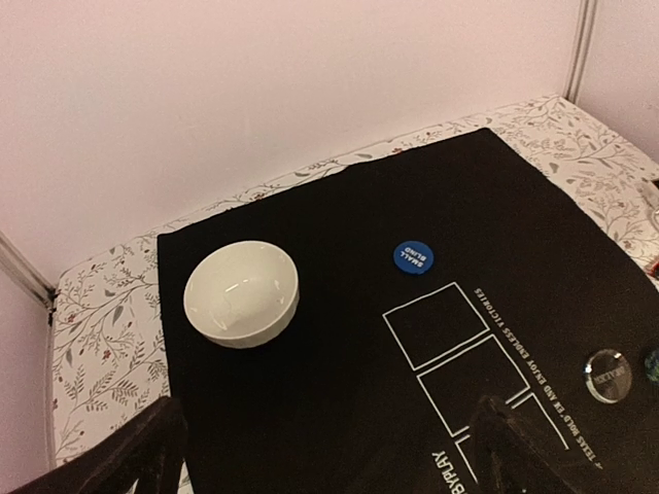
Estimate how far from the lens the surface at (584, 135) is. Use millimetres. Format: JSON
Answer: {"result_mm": 552}
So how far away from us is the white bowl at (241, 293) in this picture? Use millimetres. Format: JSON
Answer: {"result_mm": 378}
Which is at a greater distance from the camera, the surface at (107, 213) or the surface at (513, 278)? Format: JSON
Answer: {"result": "surface at (107, 213)"}
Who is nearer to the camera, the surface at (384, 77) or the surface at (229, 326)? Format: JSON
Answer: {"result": "surface at (229, 326)"}
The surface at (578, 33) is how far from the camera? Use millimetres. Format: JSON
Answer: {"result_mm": 555}
